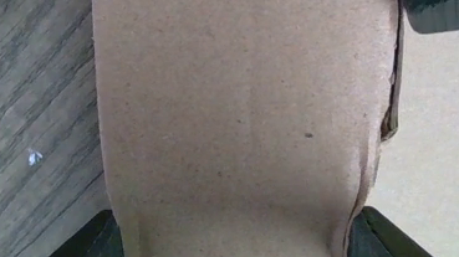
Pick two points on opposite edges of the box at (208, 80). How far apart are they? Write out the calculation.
Actual span ≈ 4.9 cm
Edge pixels: (97, 79), (396, 82)
Span in the image = √((396 - 97)² + (82 - 79)²) = 299 px
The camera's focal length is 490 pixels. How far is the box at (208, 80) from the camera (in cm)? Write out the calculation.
Distance from the camera = focal length · actual span / span in the image = 490 · 4.9 / 299 = 8.0 cm
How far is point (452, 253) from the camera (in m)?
0.21
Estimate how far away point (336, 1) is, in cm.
7.7
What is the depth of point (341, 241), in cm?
8.7
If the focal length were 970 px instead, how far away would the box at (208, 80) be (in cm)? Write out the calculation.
Distance from the camera = focal length · actual span / span in the image = 970 · 4.9 / 299 = 15.9 cm
